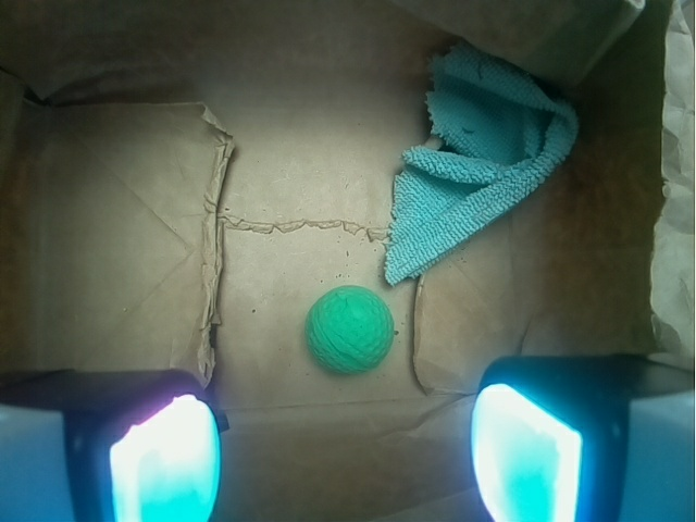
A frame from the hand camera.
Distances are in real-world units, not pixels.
distance the point at (352, 305) to the point at (431, 138) = 9.4 cm.
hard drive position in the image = Not in frame.
green ball pixel = (348, 330)
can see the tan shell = No.
crumpled teal terry cloth in frame = Yes.
